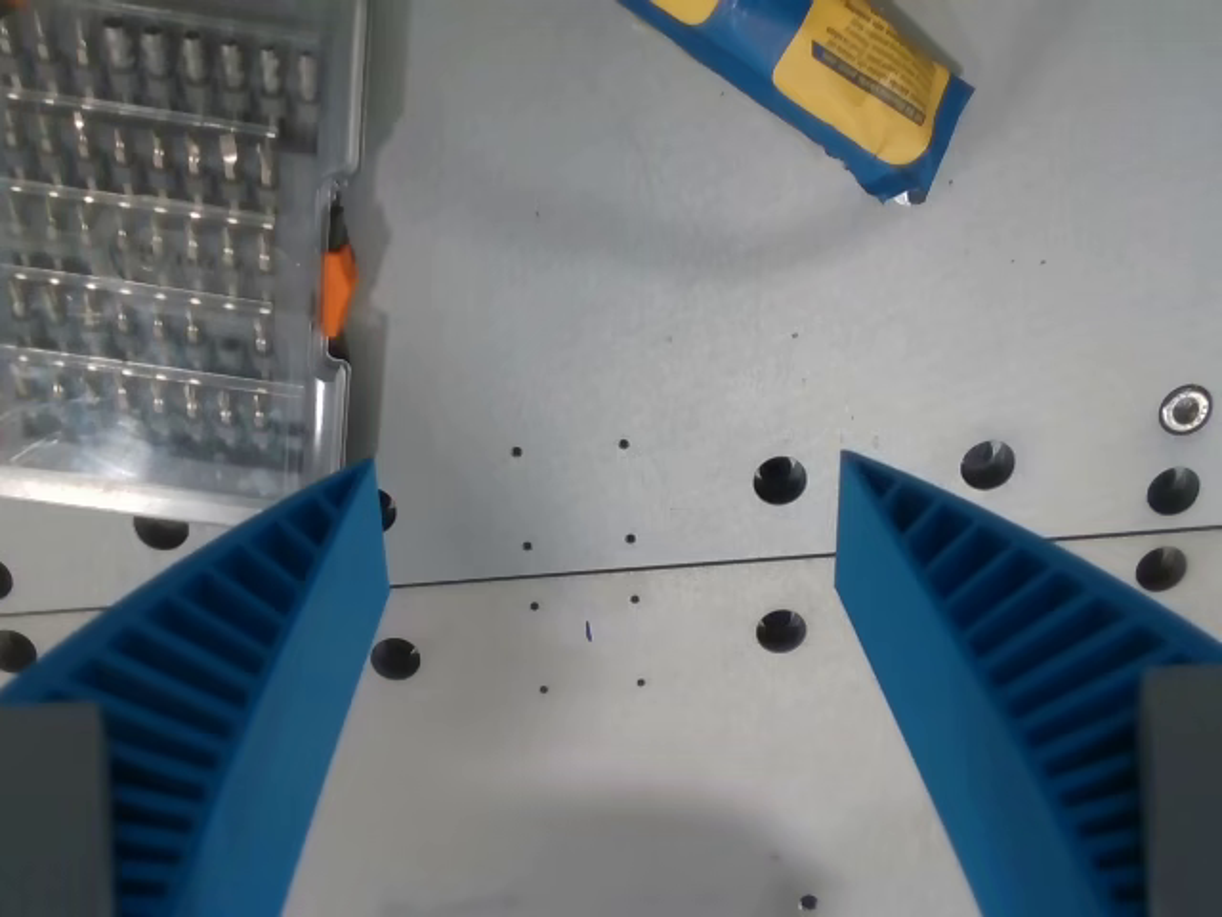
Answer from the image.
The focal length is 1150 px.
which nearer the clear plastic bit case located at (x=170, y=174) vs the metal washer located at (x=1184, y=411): the clear plastic bit case
